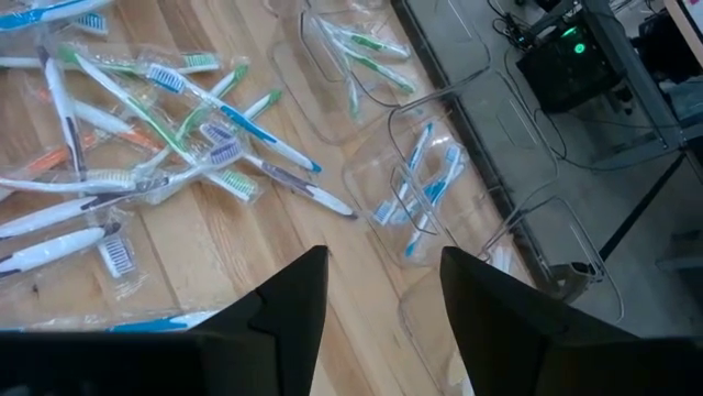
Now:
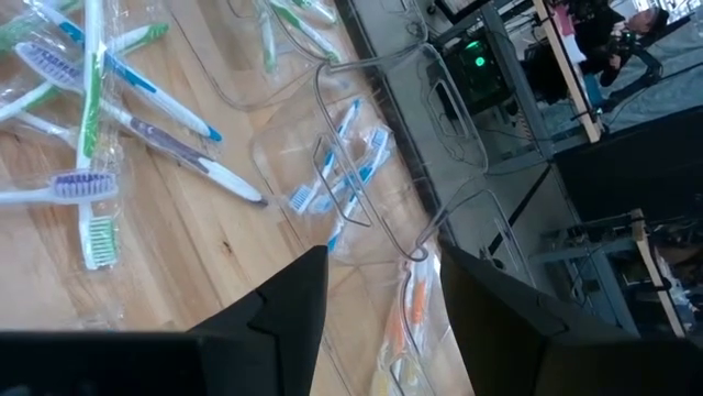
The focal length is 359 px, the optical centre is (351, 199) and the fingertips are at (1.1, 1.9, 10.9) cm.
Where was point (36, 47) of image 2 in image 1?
[210, 126]
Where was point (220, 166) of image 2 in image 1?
[321, 190]
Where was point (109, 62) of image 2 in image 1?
[246, 125]
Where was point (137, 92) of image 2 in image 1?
[265, 144]
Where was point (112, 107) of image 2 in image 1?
[250, 156]
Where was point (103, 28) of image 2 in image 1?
[243, 103]
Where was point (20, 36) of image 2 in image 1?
[201, 121]
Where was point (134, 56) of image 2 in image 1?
[260, 118]
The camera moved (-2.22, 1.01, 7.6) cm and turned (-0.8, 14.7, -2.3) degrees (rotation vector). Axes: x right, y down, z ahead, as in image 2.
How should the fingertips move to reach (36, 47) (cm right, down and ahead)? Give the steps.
Match in image 1: (210, 126)
Lens distortion: small
Corrected for the turn = (210, 126) rotated by (0.8, -14.7, 2.3) degrees = (92, 101)
Disparity in x = 92 - 36 = 56 px
Pixels from centre = 92 - 351 = -259 px
Depth = (focal length · move right - pixels from centre · move ahead) / disparity = (359 · (-2.22) - (-259) · 7.6) / 56 = (-796.98 - (-1968.4)) / 56 = 1171.42 / 56 = 20.9 cm
Right of the camera ≈ -18.5 cm
Down from the camera ≈ -8.9 cm
From the fingertips = (right, down, depth) - fingertips = (-18.5, -8.9, 20.9) - (1.1, 1.9, 10.9) = (-19.6, -10.8, 10.0) cm
Would the fingertips close on that exact spot? no
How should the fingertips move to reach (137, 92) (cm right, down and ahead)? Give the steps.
Match in image 1: (265, 144)
Lens distortion: small
Corrected for the turn = (265, 144) rotated by (0.8, -14.7, 2.3) degrees = (161, 127)
Disparity in y = 127 - 92 = 35 px
Pixels from centre = 127 - 199 = -72 px
Depth = (focal length · move down - pixels from centre · move ahead) / disparity = (359 · 1.01 - (-72) · 7.6) / 35 = (362.59 - (-547.2)) / 35 = 909.79 / 35 = 26.0 cm
Right of the camera = (x - centre x) · depth / focal length = (137 - 351) · 26.0 / 359 = -15.5 cm
Down from the camera = (y - centre y) · depth / focal length = (92 - 199) · 26.0 / 359 = -7.7 cm
From the fingertips = (right, down, depth) - fingertips = (-15.5, -7.7, 26.0) - (1.1, 1.9, 10.9) = (-16.6, -9.6, 15.1) cm
Would the fingertips close on that exact spot? no
